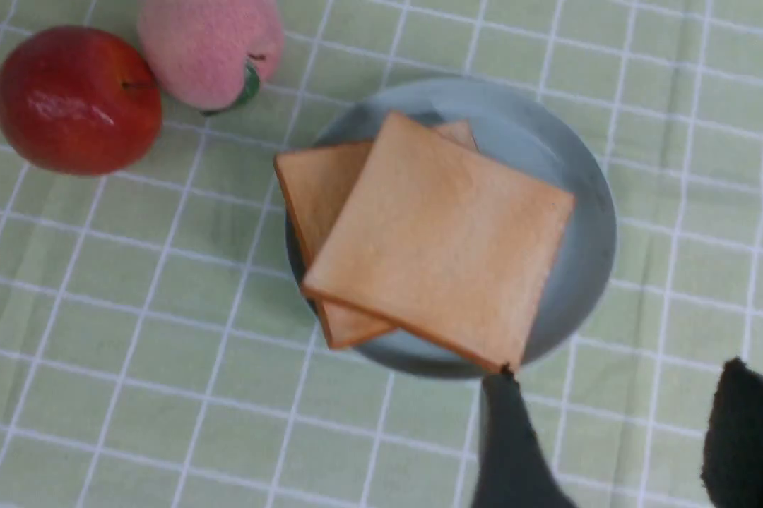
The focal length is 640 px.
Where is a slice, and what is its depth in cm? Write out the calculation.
Location: (434, 259)
Opposite edges: (346, 201), (544, 283)
Apparent size = sqrt((544 - 346)**2 + (283 - 201)**2) = 214 px
True size ~ 11.2 cm
Depth = focal length * true size / apparent size = 640 * 11.2 / 214 = 33.5 cm
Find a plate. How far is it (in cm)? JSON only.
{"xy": [523, 136], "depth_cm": 38.9}
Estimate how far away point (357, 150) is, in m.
0.35
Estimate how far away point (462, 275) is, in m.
0.33
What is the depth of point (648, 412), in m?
0.35
